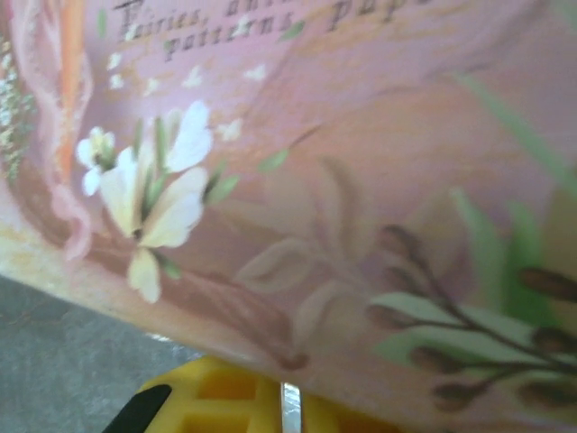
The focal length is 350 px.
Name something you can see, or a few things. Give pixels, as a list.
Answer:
- thin silvery strip (289, 409)

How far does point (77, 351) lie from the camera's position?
0.22 m

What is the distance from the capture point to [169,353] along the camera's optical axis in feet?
0.58

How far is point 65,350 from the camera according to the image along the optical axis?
225mm

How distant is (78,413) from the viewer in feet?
0.71

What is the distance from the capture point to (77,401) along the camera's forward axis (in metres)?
0.22

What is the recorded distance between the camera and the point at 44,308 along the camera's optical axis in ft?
0.78

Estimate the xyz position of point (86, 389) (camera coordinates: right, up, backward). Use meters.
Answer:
(-0.126, -0.107, -0.213)

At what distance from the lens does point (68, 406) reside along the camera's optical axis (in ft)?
0.73

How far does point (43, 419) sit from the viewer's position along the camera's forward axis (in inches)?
9.32

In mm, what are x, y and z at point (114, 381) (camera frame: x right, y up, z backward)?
(-101, -96, -199)

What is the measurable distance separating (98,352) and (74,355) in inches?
1.07
